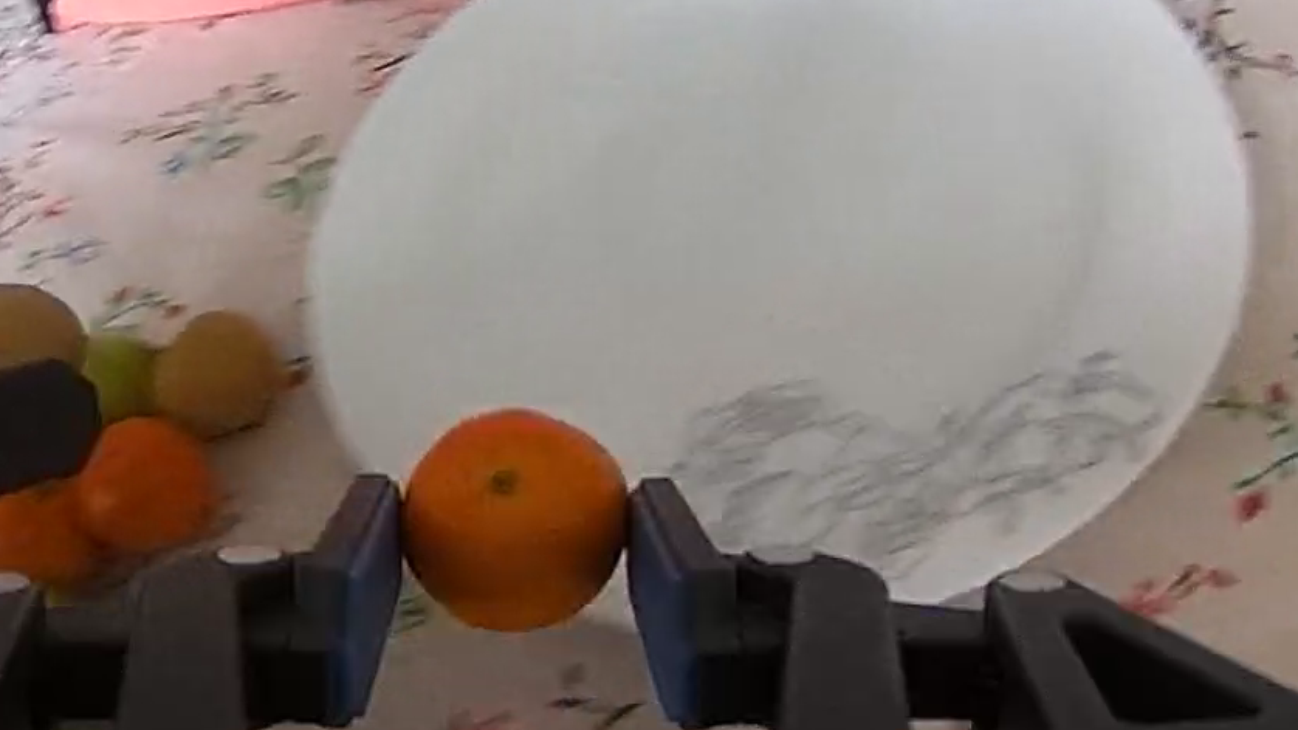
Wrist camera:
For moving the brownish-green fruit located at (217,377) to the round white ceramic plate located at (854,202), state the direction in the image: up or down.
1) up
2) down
1)
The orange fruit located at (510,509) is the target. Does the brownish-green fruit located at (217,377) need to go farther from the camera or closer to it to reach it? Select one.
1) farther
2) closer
2)
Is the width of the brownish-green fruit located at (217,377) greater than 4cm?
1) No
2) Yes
1)
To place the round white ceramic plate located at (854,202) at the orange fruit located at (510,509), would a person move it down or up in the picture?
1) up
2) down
2)
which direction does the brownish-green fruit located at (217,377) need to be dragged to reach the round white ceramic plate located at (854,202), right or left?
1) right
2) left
1)
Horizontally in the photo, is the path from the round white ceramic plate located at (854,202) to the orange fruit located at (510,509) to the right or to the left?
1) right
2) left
2)
